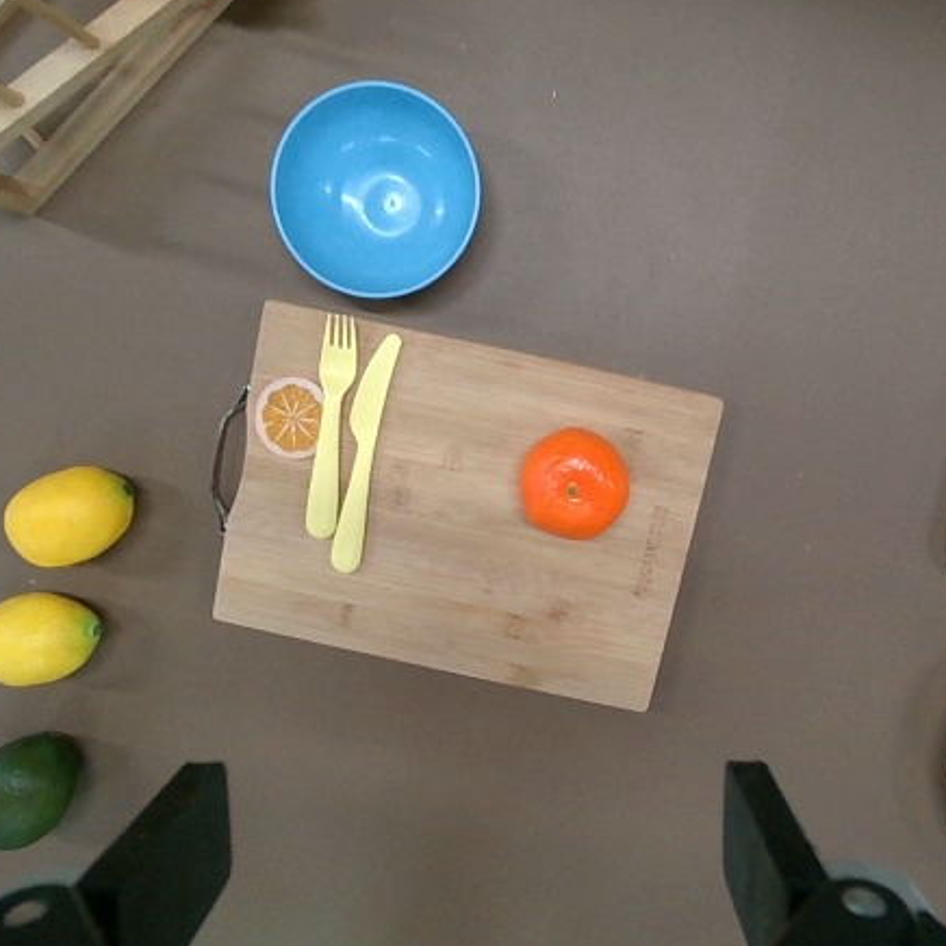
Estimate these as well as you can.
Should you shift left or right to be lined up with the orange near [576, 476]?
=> Right, judging by the image.
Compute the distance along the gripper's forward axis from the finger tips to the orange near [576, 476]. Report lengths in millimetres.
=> Roughly 382 mm ahead of the tips.
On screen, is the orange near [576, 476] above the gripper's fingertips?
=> Yes.
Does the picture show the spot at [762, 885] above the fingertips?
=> No.
